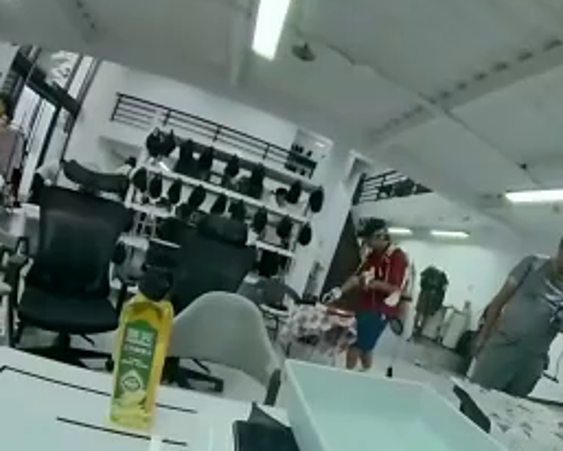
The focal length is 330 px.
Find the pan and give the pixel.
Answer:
[393, 438]

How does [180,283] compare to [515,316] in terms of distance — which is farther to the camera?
[180,283]

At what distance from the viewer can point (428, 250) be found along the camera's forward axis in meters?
5.27

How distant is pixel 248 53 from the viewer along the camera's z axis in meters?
3.45

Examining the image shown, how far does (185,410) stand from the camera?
342 millimetres

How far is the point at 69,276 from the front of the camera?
5.618 feet

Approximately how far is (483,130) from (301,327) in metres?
2.69

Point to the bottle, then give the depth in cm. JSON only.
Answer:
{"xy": [145, 357], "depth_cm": 30.5}

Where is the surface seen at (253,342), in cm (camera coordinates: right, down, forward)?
(-11.2, 41.4, 114.5)

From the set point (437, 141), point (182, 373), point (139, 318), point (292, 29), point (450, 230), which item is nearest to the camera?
point (139, 318)

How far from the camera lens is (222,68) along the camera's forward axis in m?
3.90

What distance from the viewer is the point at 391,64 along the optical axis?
9.229ft

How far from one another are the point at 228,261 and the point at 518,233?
4260 millimetres

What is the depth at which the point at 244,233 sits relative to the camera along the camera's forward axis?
210.6 centimetres

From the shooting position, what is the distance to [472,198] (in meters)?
4.35

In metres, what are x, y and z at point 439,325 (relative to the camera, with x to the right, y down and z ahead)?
(2.400, 1.446, 4.499)

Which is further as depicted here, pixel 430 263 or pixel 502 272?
pixel 430 263

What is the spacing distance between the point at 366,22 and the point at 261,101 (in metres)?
1.98

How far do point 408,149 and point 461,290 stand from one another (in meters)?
2.25
